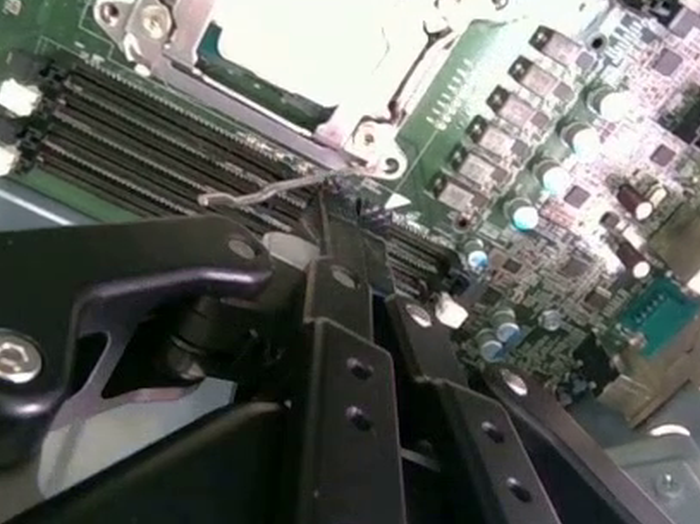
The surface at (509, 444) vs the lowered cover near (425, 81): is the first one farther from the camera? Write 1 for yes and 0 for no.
0
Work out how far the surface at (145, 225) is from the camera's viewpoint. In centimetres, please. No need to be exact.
10
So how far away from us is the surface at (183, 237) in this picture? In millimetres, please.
105
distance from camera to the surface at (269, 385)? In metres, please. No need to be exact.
0.10
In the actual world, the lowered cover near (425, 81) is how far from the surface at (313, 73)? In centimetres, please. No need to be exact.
3
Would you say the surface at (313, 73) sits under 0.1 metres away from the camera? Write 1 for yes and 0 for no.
0
